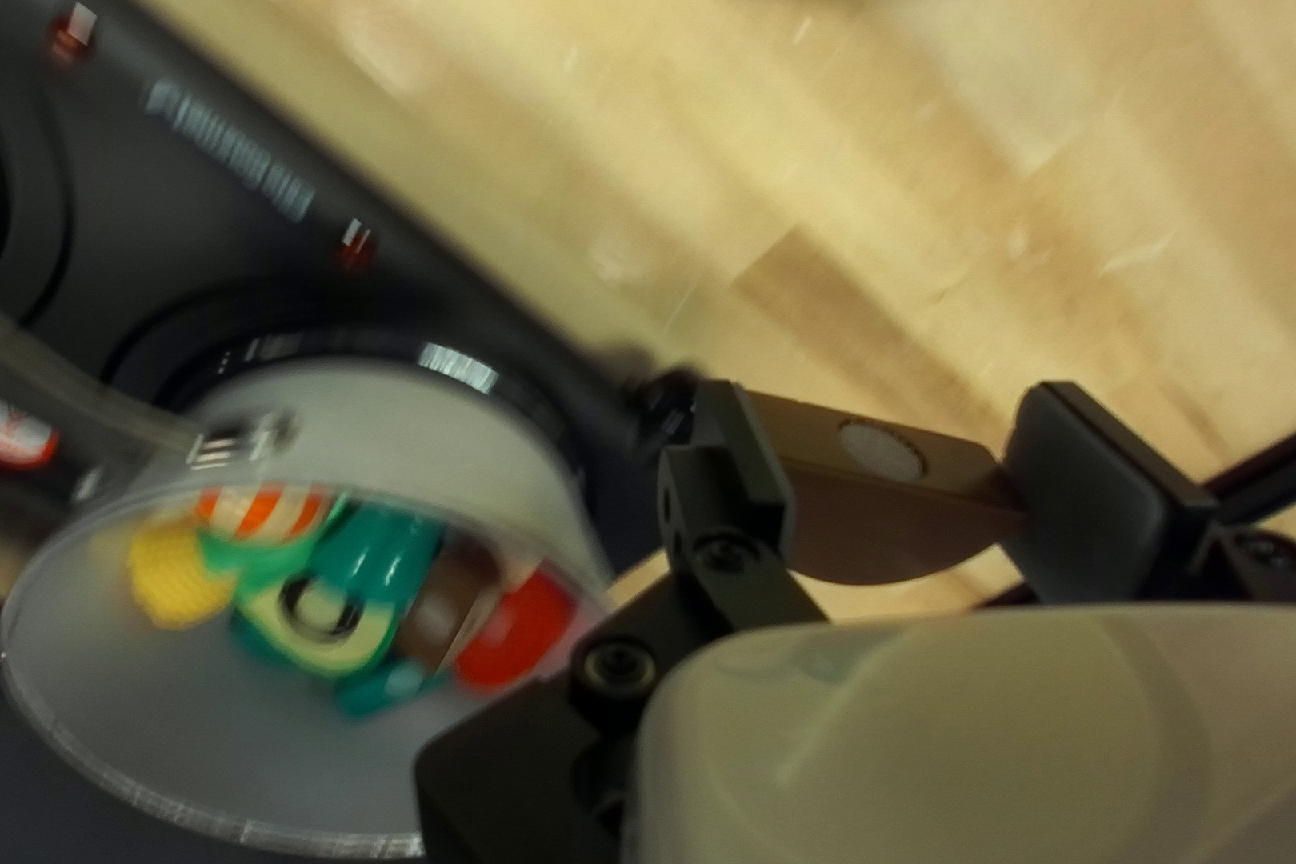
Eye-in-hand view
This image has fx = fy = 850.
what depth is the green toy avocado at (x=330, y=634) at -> 311 mm
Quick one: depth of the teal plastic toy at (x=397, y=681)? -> 329 mm
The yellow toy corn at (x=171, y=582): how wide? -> 38 mm
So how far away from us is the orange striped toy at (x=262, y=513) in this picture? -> 261 mm
